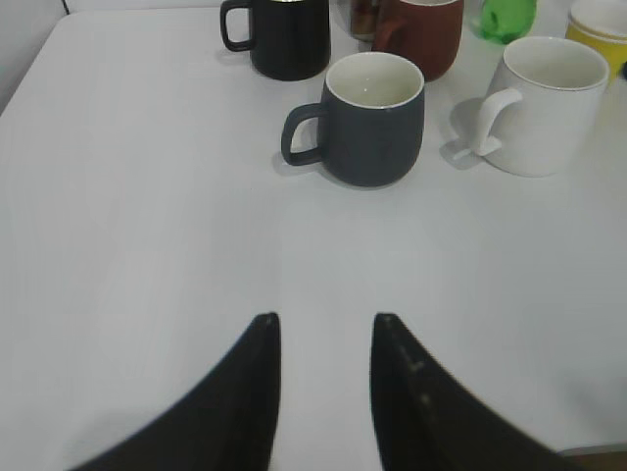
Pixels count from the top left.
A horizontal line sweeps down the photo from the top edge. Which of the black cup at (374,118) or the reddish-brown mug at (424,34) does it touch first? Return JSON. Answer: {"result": "the reddish-brown mug"}
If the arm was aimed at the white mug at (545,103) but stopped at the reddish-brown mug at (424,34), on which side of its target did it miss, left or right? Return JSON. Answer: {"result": "left"}
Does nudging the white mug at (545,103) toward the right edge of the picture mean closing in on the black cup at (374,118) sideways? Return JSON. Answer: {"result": "no"}
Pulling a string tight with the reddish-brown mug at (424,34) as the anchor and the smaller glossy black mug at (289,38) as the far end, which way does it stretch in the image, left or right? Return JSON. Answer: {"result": "left"}
